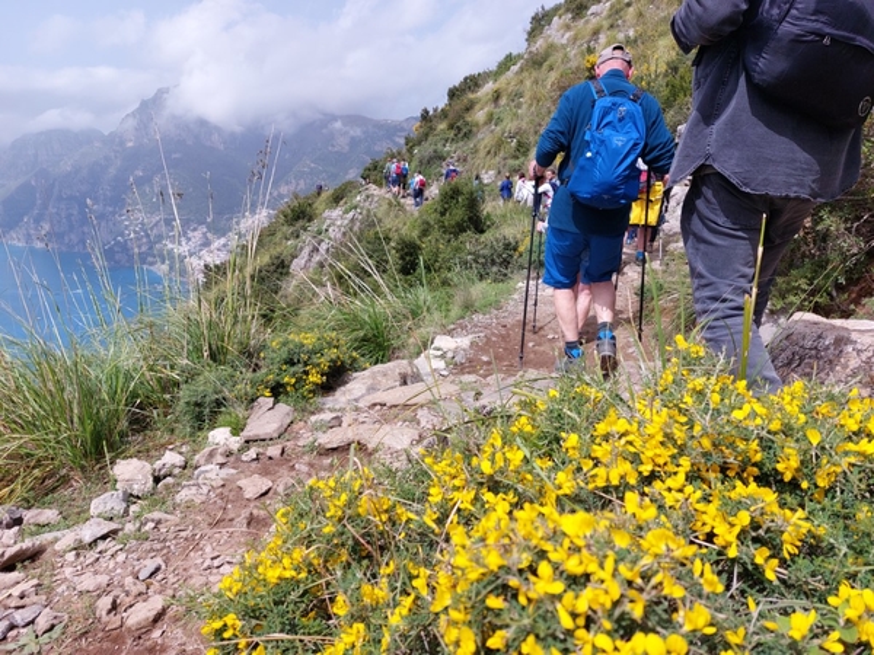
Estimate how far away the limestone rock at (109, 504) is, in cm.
249.0
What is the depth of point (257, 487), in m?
2.510
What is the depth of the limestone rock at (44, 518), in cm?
261.9
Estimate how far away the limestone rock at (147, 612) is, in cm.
174.4
